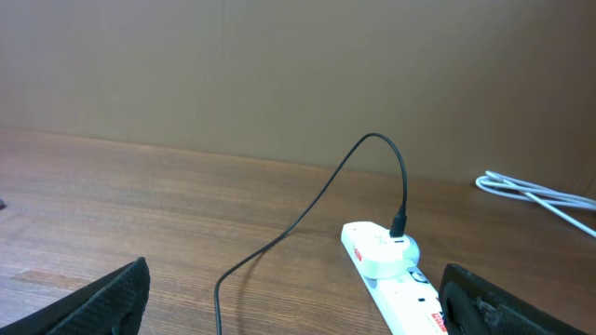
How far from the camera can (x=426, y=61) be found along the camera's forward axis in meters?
0.528

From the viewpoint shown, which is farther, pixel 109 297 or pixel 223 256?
pixel 223 256

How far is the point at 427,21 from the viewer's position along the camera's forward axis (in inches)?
19.75

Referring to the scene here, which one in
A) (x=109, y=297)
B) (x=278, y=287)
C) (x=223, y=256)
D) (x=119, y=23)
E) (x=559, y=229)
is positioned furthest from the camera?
(x=119, y=23)

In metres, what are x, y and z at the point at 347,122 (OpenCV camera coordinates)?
(0.103, -0.087, 0.592)

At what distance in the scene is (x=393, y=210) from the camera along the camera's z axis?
495 millimetres

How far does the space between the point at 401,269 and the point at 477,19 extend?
0.433 metres

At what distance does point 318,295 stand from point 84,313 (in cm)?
28.9

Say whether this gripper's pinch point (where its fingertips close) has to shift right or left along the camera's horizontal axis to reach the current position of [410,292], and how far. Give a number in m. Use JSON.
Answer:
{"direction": "right", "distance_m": 0.117}

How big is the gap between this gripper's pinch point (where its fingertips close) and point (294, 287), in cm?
25.7

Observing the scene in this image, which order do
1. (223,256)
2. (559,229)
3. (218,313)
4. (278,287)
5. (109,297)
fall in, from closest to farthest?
(109,297)
(218,313)
(278,287)
(223,256)
(559,229)

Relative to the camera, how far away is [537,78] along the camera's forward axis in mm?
514

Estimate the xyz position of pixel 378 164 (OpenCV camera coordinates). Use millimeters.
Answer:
(171, -5, 620)

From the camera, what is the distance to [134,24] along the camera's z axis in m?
0.569

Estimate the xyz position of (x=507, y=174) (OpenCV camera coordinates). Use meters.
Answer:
(0.419, 0.015, 0.592)

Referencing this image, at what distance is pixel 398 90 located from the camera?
0.555m

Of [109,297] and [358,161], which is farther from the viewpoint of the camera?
[358,161]

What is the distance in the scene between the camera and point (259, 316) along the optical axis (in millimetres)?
295

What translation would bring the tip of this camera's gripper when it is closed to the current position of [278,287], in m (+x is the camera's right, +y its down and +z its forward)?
(-0.017, 0.097, 0.236)

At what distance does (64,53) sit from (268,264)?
61.4cm

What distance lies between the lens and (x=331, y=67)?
21.79 inches

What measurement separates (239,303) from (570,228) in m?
0.534

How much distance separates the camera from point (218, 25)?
550mm

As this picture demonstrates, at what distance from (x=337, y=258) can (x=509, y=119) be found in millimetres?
430

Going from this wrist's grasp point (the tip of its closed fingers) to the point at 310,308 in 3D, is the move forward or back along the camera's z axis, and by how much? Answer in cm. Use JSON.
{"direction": "forward", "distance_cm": 21.4}

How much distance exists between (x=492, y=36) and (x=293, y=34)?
1.095 feet

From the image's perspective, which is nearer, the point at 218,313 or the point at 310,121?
the point at 218,313
